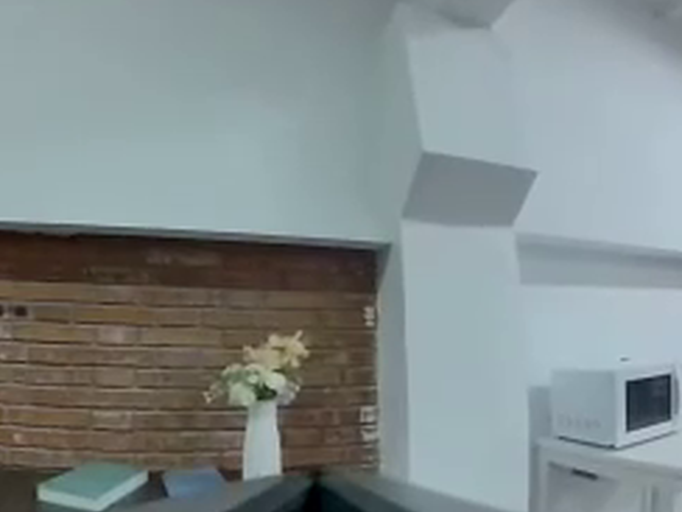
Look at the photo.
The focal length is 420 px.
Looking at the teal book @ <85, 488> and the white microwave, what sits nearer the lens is the teal book.
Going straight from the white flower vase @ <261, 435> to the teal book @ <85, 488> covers 42.0 centimeters.
